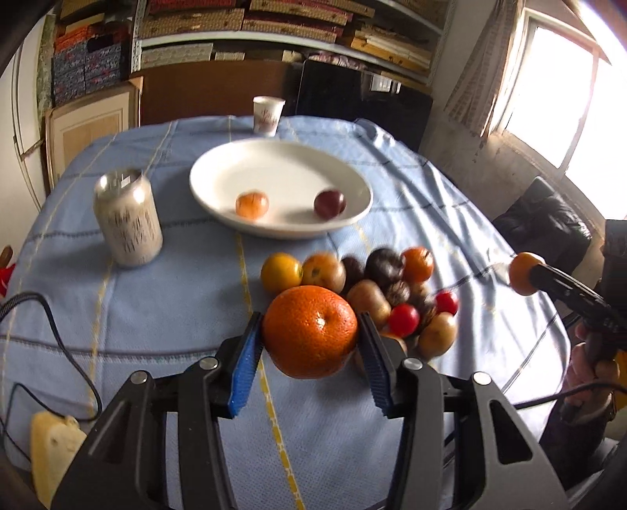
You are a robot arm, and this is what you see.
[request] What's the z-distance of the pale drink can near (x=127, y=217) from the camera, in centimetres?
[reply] 16.7 centimetres.
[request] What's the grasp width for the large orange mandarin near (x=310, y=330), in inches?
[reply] 1.8 inches.
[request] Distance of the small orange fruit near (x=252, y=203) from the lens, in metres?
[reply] 0.255 metres.
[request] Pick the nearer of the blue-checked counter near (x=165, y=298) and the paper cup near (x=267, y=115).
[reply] The blue-checked counter.
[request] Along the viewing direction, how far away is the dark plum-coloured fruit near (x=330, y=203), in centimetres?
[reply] 28.7 centimetres.
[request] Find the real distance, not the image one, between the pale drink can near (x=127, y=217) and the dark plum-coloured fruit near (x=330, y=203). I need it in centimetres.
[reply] 22.4 centimetres.
